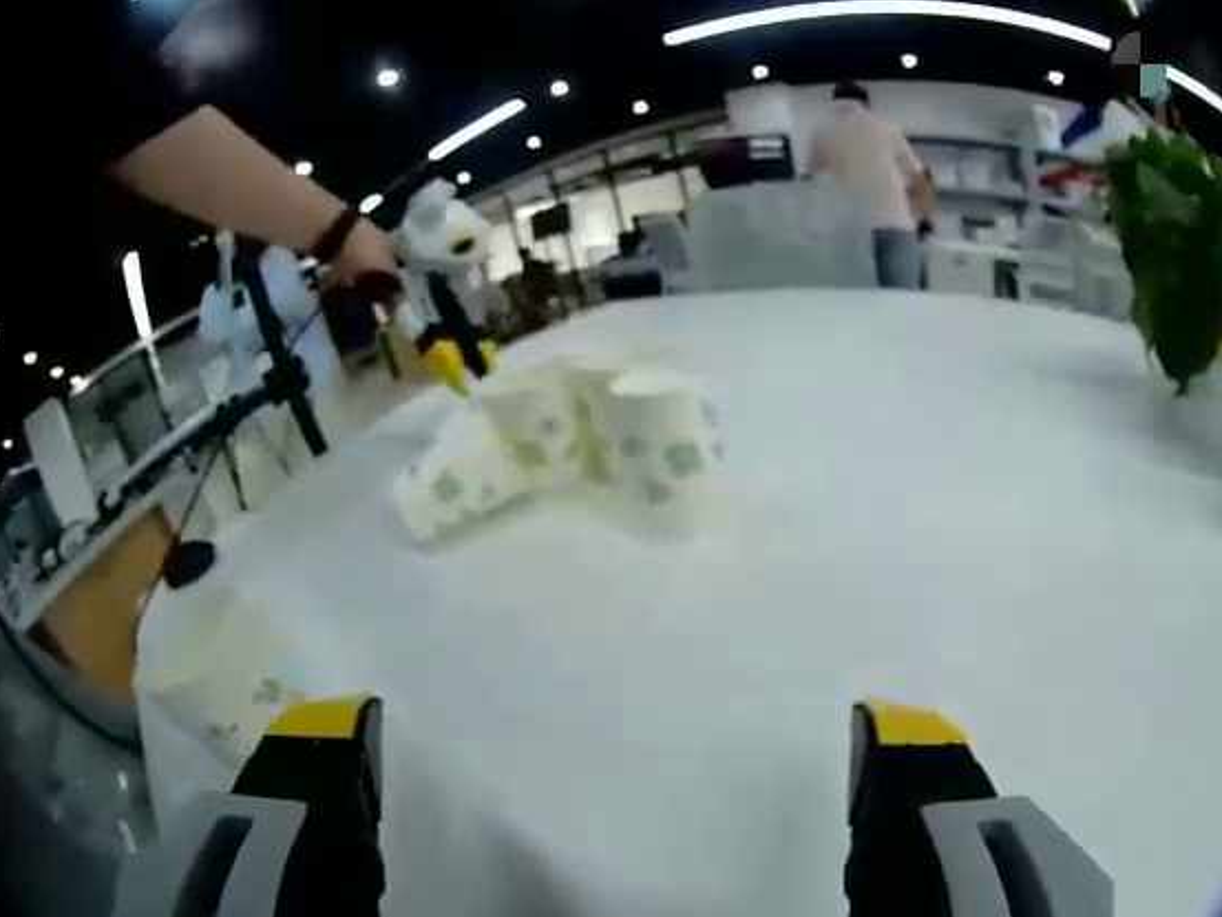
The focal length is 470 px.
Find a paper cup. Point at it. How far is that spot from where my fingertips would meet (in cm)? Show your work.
Where the fingertips would meet: at (650, 691), depth: about 12.8 cm
Paper cup: at (664, 425), depth: about 23.0 cm
Ahead = object depth - fingertip depth = 23.0 - 12.8 = 10.2 cm
Right of the fingertips: about 1.5 cm
Down from the fingertips: about -9.3 cm
Total distance = sqrt(ahead^2 + right^2 + down^2) = sqrt(10.2^2 + 1.5^2 + (-9.3)^2) = 13.9 cm
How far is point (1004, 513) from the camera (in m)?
0.197
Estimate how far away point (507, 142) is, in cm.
445.8
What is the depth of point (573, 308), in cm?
512.8
